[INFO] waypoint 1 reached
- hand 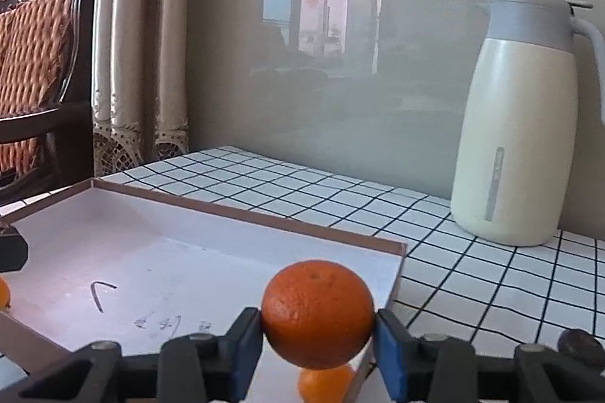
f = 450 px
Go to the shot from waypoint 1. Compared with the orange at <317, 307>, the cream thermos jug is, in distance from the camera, farther.
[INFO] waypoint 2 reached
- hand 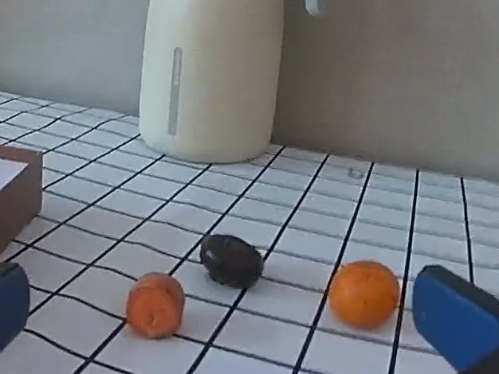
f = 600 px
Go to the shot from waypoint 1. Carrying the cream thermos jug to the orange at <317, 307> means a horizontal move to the left in the frame.
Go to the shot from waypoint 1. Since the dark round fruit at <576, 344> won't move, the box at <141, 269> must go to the right in the image to meet it.
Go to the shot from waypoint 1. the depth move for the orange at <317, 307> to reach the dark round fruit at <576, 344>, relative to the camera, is farther
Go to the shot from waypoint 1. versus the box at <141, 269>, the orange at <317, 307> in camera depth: closer
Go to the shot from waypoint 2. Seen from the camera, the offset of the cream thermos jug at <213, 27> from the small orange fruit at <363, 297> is 85 millimeters to the left, 181 millimeters up and 211 millimeters forward.
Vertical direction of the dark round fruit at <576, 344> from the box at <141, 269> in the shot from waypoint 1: down
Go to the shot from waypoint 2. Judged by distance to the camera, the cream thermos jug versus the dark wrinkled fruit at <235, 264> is farther.
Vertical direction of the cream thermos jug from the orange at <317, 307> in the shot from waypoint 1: up
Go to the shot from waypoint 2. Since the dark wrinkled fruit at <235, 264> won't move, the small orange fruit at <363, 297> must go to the left in the image to meet it.
